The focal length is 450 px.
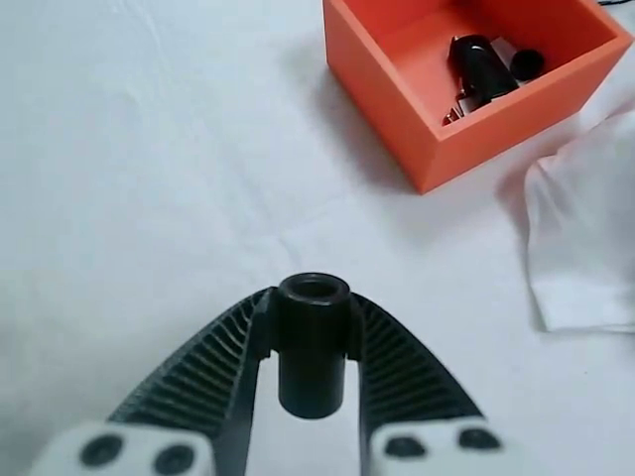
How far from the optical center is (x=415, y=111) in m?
0.184

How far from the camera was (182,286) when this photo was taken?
0.704 feet

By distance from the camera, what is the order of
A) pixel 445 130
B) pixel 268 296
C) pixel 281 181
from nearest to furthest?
pixel 268 296 → pixel 445 130 → pixel 281 181

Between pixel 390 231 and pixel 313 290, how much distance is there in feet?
0.297

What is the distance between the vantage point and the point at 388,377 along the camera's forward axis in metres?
0.096

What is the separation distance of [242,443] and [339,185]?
152 millimetres

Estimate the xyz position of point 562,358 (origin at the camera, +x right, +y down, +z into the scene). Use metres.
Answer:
(0.101, 0.051, 0.192)

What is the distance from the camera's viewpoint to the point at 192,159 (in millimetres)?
239

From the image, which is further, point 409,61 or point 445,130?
point 409,61

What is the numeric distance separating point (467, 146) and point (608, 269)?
0.082 m

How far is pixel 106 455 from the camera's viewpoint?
0.232 ft

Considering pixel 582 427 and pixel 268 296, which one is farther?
pixel 582 427

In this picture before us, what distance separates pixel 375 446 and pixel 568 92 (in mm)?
192

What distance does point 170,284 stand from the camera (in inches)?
8.48

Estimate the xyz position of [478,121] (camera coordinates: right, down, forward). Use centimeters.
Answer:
(6.2, -4.7, 18.1)

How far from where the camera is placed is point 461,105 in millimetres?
234

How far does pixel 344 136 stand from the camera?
23.7 centimetres
